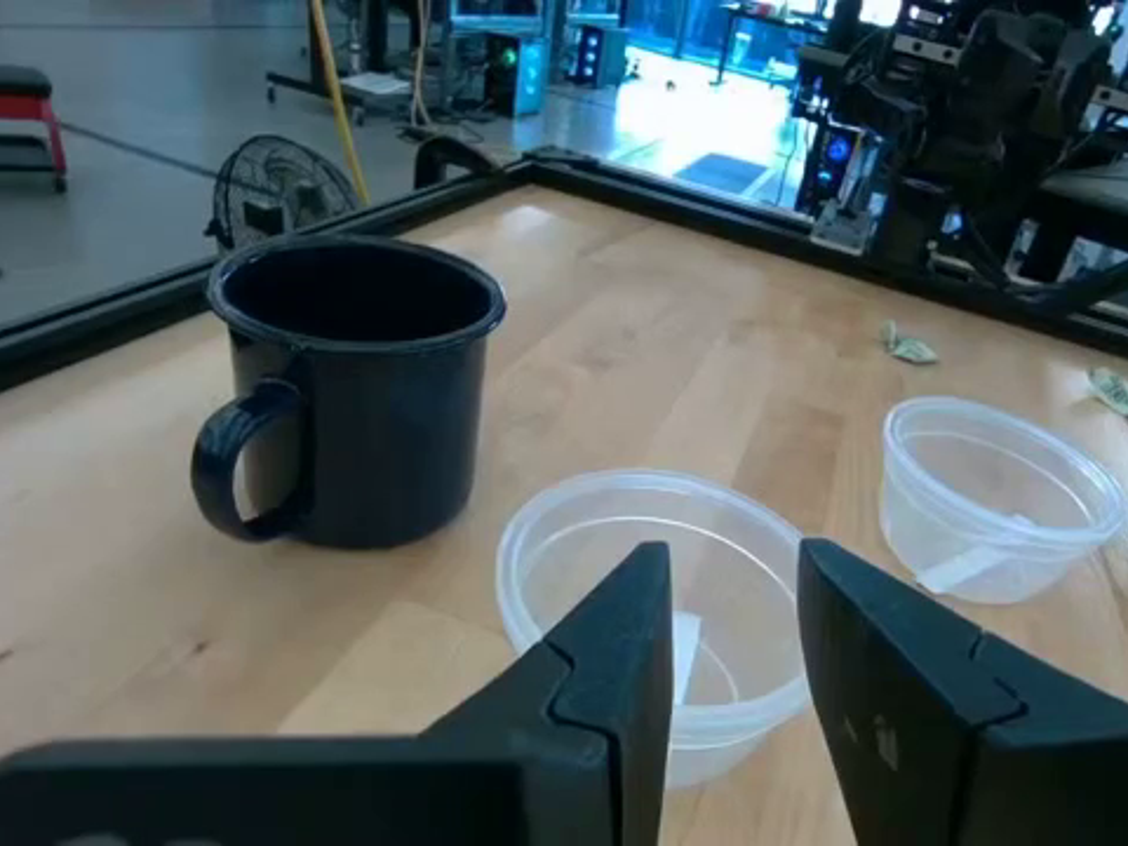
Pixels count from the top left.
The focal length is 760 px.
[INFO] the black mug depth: 32 cm
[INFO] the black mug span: 13 cm
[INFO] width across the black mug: 8 cm
